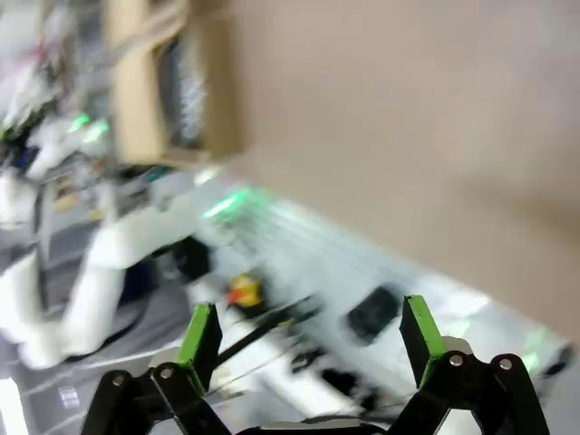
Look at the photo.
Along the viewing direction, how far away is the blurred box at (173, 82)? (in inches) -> 21 in or so.
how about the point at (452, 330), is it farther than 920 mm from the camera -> nope
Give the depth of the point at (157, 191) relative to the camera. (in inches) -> Looks like 87 in.
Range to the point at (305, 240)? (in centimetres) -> The camera is 78 cm from the point at (305, 240).
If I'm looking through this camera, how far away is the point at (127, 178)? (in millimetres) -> About 2079 mm.
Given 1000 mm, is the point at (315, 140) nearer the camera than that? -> yep
